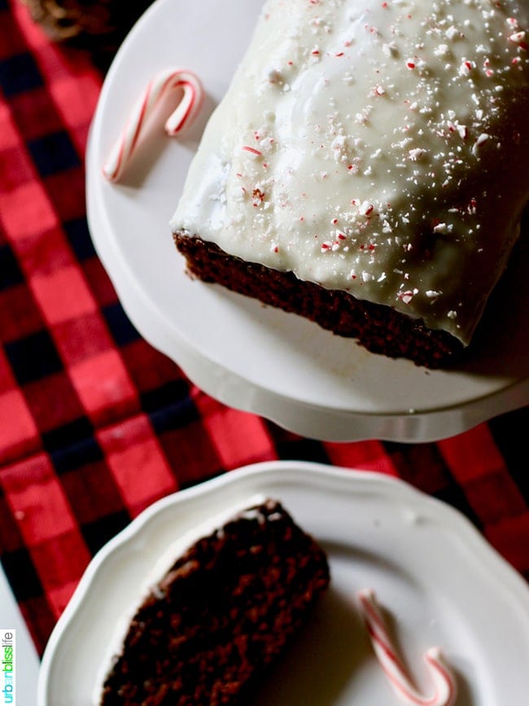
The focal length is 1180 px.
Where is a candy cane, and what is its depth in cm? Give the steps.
Pixel: (147, 110)
Endpoints: (102, 173), (194, 74)
Size in the image = sqrt((194 - 102)**2 + (173 - 74)**2) = 135 px
Real size ~ 5.3 cm
Distance = focal length * real size / size in the image = 1180 * 5.3 / 135 = 46.3 cm
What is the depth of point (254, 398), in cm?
47.3
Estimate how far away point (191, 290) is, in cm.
46.9
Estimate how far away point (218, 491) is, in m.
0.494
